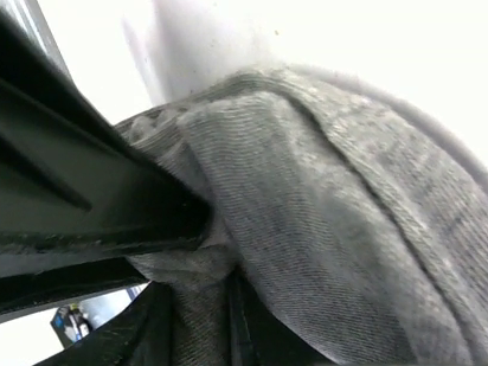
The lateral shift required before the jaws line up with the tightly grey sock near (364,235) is 3.4 cm right.
